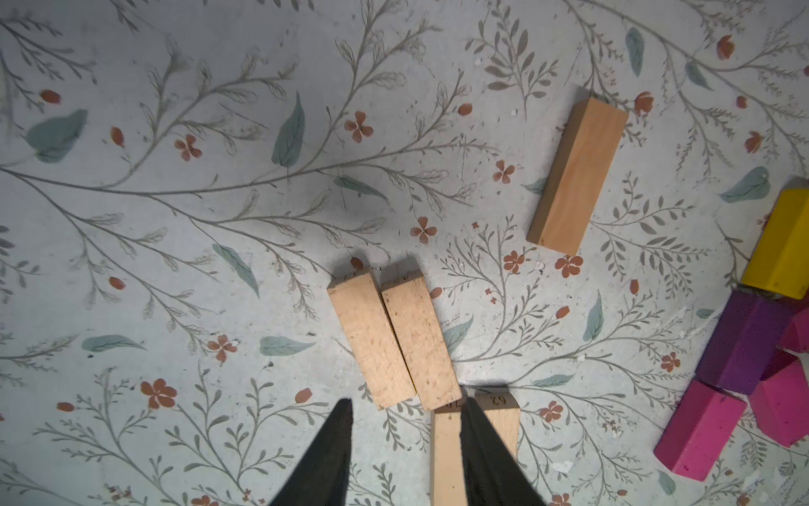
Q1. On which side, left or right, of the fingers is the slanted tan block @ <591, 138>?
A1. right

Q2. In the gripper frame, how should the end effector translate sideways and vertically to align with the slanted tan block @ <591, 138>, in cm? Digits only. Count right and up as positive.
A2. 9.8, 7.1

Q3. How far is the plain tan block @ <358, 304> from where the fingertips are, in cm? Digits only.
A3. 6.5

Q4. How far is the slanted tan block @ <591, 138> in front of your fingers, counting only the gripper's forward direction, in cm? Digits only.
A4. 9.5

